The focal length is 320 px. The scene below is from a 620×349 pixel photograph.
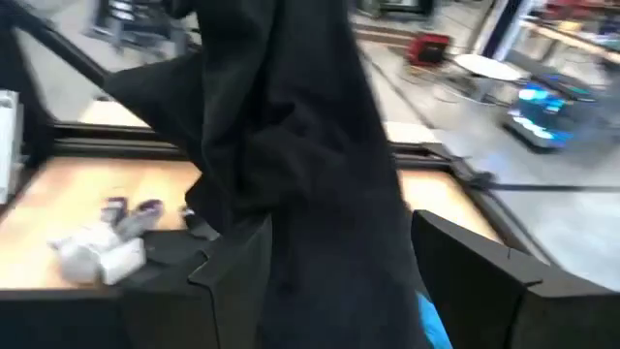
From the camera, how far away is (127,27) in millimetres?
1875

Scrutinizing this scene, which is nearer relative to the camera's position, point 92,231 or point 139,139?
point 92,231

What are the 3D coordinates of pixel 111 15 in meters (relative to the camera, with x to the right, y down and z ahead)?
(-1.155, -0.923, 1.836)

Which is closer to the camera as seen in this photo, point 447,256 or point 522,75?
point 447,256

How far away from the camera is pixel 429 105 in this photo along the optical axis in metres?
3.087

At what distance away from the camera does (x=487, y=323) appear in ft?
0.224

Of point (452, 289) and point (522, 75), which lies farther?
point (522, 75)

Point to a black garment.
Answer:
[290,145]

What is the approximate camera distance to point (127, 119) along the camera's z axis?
59.9 cm

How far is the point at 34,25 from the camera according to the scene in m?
0.395

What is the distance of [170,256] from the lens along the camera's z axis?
0.376m

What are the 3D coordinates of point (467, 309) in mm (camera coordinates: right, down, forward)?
(38, 32, 75)

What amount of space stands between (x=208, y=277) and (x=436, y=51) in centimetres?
438.0

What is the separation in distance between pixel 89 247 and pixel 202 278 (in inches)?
13.38

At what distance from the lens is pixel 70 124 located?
1.717ft

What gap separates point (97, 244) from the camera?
1.087 ft

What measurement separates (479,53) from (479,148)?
0.736 m

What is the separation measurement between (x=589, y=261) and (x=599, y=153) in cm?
166.6
